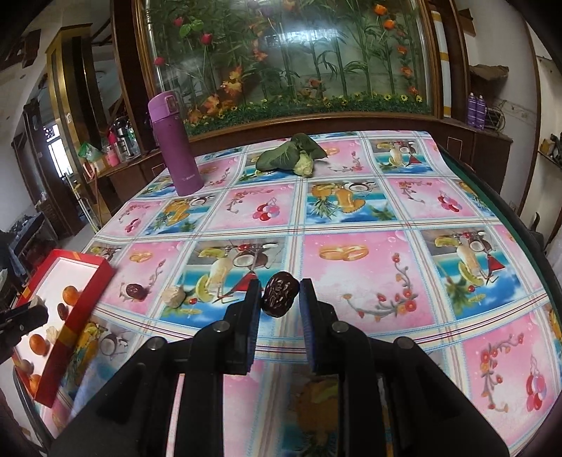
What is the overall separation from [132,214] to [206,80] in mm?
1134

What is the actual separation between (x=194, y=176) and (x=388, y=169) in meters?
0.40

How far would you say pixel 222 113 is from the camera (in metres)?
1.19

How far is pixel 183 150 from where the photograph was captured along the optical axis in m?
0.39

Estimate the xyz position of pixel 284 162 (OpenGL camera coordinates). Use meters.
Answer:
(0.012, 0.134, -0.404)

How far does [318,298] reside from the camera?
0.19 metres

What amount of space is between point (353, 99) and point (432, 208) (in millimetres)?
1105

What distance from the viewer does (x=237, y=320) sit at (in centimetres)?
7.8

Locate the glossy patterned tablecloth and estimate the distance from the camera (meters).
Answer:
[369,281], 0.192 meters

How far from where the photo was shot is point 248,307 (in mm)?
87

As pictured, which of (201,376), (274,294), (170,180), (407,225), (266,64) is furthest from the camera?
(266,64)

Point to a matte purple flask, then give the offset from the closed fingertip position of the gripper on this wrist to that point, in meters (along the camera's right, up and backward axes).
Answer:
(177, 144), offset (-0.203, 0.212, -0.247)

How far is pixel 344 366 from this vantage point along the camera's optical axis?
2.15 inches

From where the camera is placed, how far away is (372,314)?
164 mm

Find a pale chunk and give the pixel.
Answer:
[173, 297]

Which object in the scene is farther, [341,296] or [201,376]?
[341,296]

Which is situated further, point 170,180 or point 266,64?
point 266,64

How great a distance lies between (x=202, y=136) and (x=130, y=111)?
67.0cm

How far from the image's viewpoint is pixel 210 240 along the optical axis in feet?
0.94

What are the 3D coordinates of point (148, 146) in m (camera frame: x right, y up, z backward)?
(-1.003, 0.661, -1.358)
